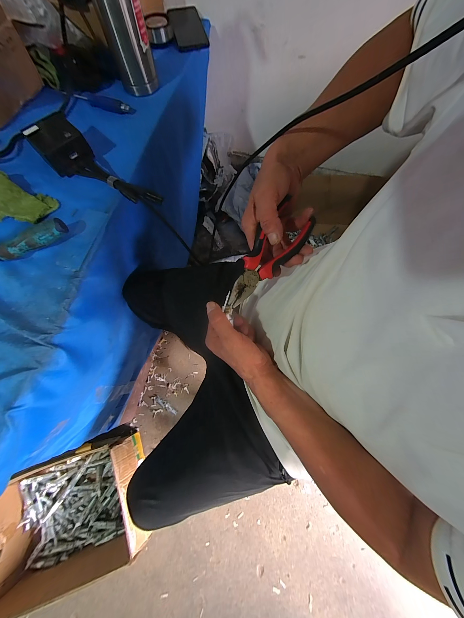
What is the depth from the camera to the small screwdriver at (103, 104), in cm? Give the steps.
Opposite edges: (74, 93), (135, 112)
Real span across the view ≈ 13.2 cm
Span in the image = √((135 - 74)² + (112 - 93)²) = 64 px
Focal length ≈ 210 px
Depth = focal length × real span / span in the image = 210 × 13.2 / 64 = 43.3 cm
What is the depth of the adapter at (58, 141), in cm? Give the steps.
Opposite edges: (38, 120), (84, 169)
Real span across the view ≈ 11.9 cm
Span in the image = √((84 - 38)² + (169 - 120)²) = 67 px
Depth = focal length × real span / span in the image = 210 × 11.9 / 67 = 37.3 cm
